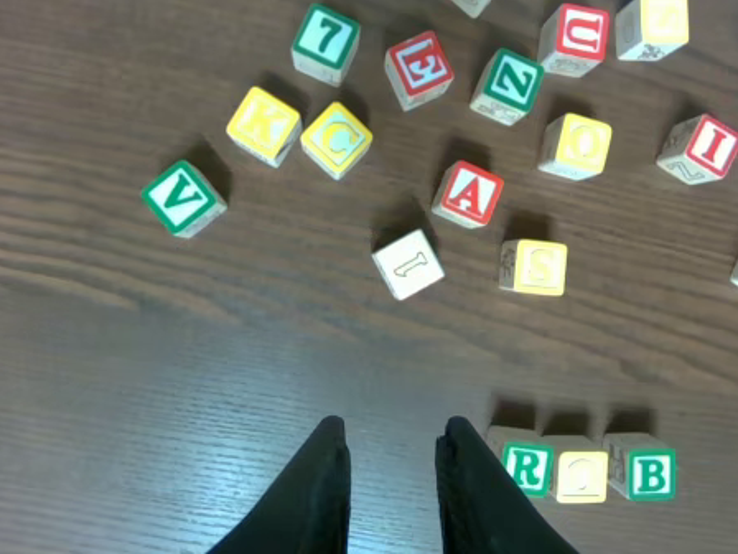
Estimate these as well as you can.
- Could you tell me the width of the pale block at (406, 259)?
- 3.1 cm
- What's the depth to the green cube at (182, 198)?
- 28.6 cm
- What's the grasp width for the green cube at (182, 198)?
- 3.1 cm
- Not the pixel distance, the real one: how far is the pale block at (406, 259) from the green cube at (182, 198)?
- 12.5 cm
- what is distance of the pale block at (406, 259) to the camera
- 29.8 cm
